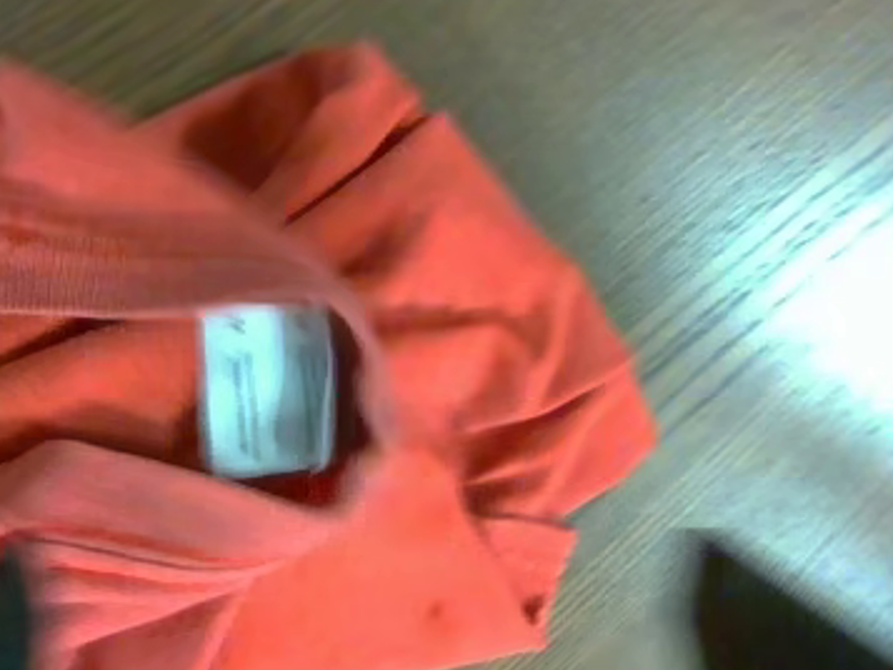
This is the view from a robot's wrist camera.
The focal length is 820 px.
Question: How much space is there between your fingertips and the white care label, in inches?
Answer: 2.8 inches

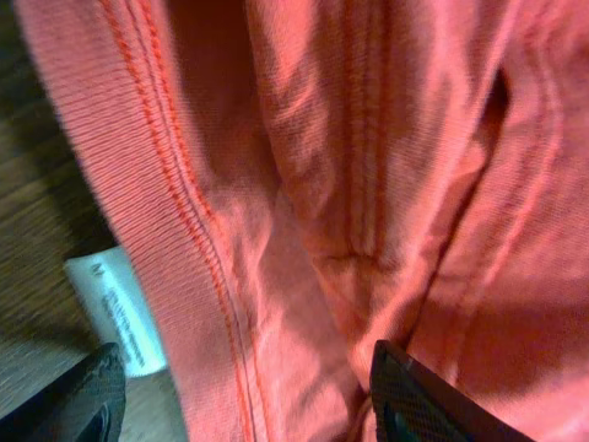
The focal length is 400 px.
Question: How much space is there between your fingertips and the white care label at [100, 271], in inches?
Answer: 1.6 inches

